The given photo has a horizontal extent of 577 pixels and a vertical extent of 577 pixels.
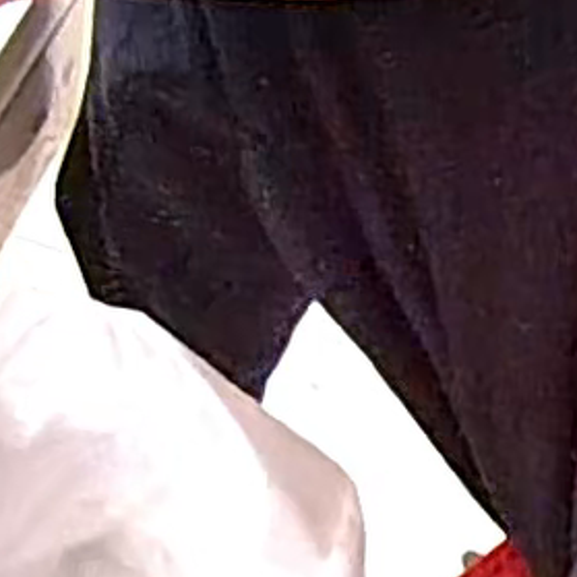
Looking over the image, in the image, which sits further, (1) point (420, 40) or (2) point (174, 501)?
(2) point (174, 501)

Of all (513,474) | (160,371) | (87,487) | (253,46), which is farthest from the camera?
(87,487)

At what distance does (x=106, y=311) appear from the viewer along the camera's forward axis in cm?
49.4

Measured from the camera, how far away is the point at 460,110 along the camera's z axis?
16.72 inches

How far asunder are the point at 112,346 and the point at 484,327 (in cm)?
14.8

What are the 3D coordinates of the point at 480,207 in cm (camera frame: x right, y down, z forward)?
(6.1, -2.6, 42.5)

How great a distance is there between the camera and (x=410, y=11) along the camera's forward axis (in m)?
0.423

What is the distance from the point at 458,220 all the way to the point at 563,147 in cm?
3.9

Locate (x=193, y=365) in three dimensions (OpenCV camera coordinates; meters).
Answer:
(-0.037, 0.029, 0.501)

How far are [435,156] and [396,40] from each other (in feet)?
0.129

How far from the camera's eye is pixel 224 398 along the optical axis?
496 millimetres

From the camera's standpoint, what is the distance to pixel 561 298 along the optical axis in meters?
0.417

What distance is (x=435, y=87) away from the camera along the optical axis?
1.399 ft

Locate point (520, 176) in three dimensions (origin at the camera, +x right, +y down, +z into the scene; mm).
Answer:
(72, -35, 421)

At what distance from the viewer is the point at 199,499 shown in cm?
51.0

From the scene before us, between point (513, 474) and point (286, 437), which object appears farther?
point (286, 437)

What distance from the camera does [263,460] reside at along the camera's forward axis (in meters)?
0.489

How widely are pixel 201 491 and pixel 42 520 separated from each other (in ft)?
0.372

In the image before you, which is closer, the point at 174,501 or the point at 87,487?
the point at 174,501

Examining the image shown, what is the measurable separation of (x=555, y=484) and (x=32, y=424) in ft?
0.777

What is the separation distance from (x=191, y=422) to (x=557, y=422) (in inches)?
6.01

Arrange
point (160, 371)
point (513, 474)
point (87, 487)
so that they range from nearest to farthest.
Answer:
point (513, 474) → point (160, 371) → point (87, 487)

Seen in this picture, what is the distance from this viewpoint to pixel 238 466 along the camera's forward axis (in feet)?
1.618
